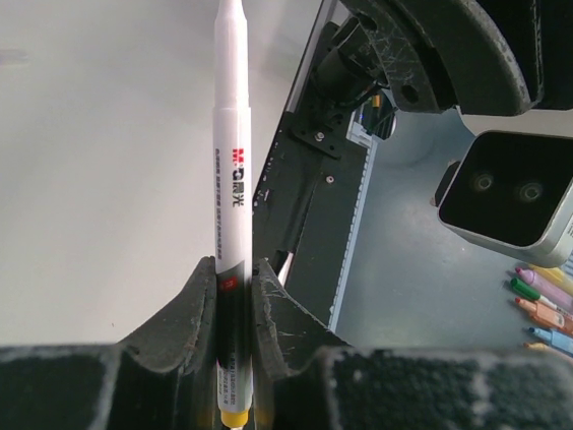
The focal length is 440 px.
Guess how far point (373, 304) is from the lens.
50.5 cm
Guess how far point (369, 224) is from the lens.
53.9 cm
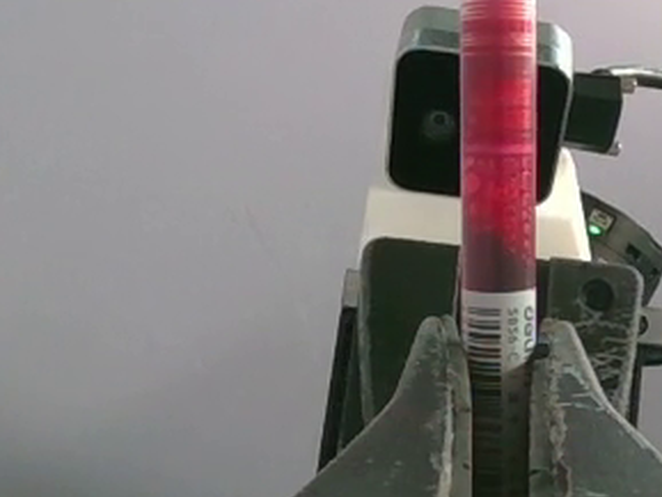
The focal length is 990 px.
Guess how far point (234, 127) is from the lens.
86.2 cm
Guess how far point (637, 445) is from the lens.
9.1 cm
